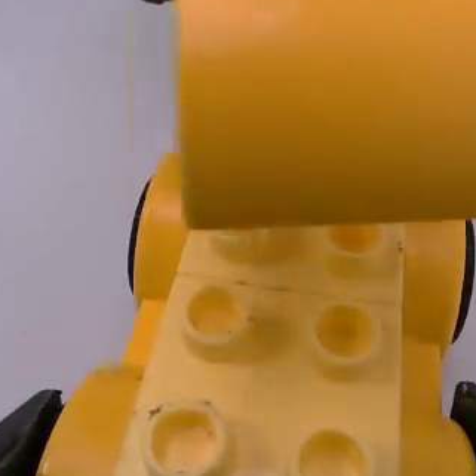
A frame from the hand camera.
Self-check: in my camera frame, up or down to aim at the rounded block @ (371, 67)? Answer: up
Exercise: find the lateral displacement from the fingertips to the rounded block @ (371, 67). Report lengths in cm. Answer: right by 0.9
distance from camera to the rounded block @ (371, 67)? Report lengths in cm. Answer: 4.6
